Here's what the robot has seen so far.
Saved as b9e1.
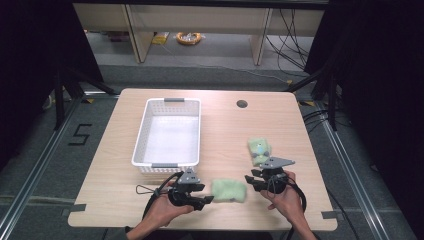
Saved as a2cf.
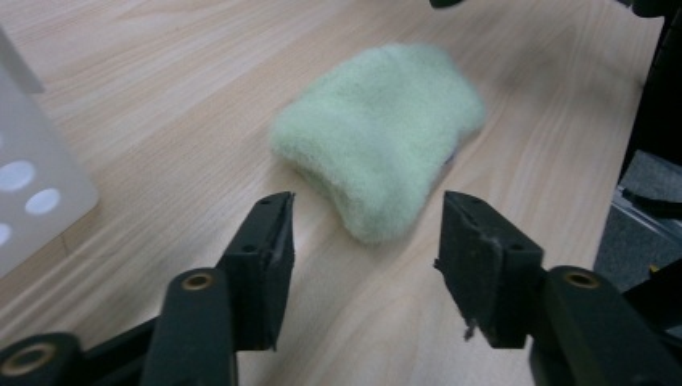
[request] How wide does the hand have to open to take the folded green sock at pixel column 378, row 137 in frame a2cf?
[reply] 6.6 centimetres
